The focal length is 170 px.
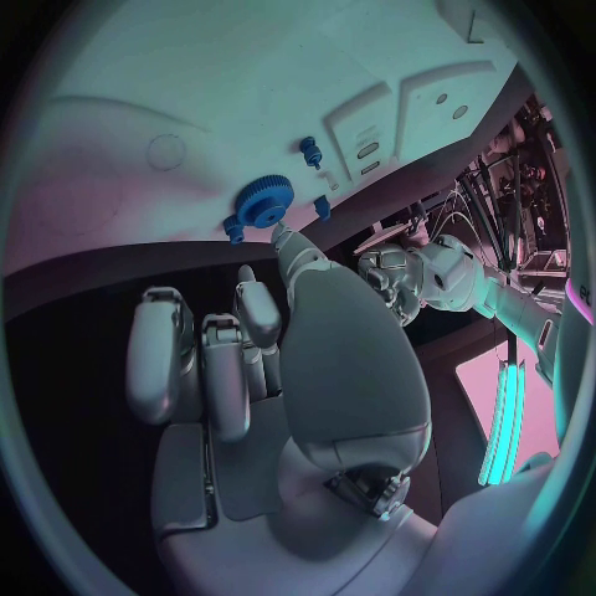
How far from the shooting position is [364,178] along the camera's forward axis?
18.4cm

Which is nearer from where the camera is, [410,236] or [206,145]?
[206,145]

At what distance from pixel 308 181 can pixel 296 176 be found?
0.022 m

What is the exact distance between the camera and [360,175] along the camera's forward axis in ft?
0.572

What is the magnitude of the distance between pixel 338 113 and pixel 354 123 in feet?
0.049

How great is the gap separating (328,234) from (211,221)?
1.141 feet

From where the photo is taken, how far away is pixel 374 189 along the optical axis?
0.248 metres

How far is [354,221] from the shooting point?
16.49 inches

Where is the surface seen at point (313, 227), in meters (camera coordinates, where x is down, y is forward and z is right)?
(-0.118, 0.337, 0.042)

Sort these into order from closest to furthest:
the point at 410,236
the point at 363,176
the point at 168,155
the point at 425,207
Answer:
the point at 168,155 < the point at 363,176 < the point at 425,207 < the point at 410,236

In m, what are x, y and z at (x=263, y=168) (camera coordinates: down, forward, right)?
(-0.084, 0.119, -0.024)

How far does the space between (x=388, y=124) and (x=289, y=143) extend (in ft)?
0.291

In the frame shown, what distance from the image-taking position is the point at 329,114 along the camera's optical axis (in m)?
0.090

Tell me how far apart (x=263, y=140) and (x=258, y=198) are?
0.153 feet

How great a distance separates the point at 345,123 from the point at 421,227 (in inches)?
60.01

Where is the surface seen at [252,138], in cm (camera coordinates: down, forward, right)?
(-8.3, 8.8, -2.6)

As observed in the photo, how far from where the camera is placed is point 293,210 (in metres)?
0.216

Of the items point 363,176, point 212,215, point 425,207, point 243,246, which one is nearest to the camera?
point 212,215

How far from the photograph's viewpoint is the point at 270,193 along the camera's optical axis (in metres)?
0.136

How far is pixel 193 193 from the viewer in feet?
0.342

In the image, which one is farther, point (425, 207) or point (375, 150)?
point (425, 207)

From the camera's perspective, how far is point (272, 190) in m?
0.135

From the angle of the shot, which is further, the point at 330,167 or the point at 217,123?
the point at 330,167
